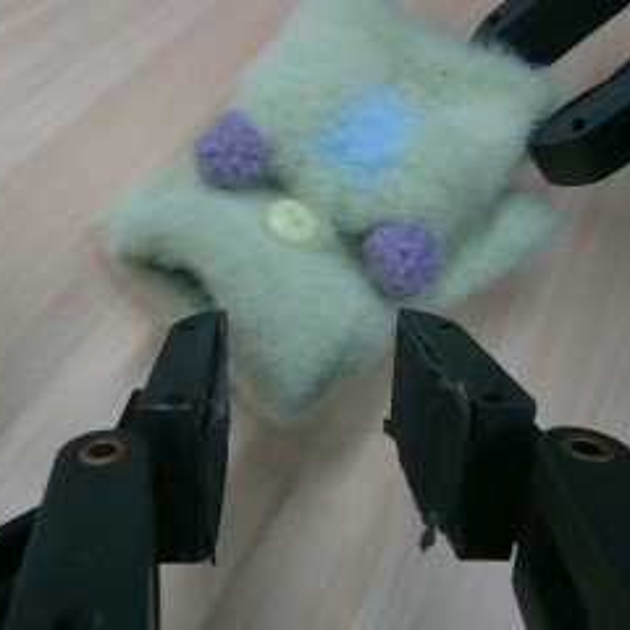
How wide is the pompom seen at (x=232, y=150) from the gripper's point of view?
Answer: 1.4 cm
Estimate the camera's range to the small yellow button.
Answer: 11.3 cm
